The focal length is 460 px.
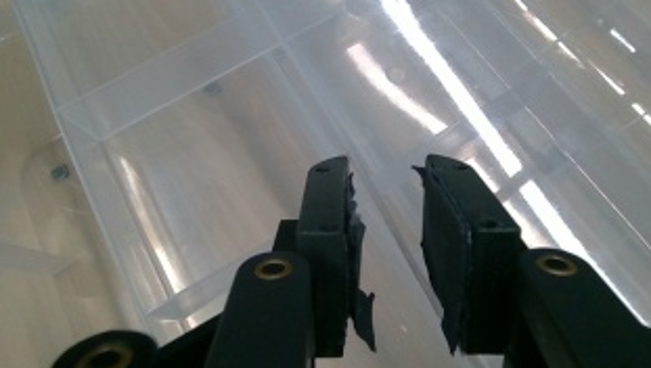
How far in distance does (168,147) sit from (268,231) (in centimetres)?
9.6

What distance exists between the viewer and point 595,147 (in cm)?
29.6

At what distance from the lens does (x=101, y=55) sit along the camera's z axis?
0.355 metres

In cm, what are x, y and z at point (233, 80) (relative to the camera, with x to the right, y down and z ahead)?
(-6.7, -7.6, 33.4)

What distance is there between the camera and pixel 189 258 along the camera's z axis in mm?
295

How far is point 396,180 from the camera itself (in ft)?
0.984

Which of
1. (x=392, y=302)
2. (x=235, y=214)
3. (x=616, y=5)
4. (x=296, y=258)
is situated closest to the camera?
(x=296, y=258)

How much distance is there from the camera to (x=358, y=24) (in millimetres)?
343

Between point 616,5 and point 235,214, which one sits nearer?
point 235,214

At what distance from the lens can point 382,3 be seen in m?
0.348

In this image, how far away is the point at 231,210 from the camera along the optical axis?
11.92 inches

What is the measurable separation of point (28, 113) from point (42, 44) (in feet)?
0.203

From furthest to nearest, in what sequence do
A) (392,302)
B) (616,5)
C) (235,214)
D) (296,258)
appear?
(616,5) → (235,214) → (392,302) → (296,258)

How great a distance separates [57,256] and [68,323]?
44 mm

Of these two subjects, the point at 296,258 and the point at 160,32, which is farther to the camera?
the point at 160,32

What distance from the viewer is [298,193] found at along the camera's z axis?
0.992 ft

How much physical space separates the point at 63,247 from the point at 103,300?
0.154ft

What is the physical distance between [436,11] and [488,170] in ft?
0.439

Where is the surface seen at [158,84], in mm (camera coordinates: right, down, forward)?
(-124, -74, 340)

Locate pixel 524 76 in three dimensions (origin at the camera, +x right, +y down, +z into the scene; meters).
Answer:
(0.144, -0.078, 0.317)

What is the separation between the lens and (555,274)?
6.6 centimetres

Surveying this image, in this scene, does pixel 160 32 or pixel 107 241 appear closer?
pixel 107 241
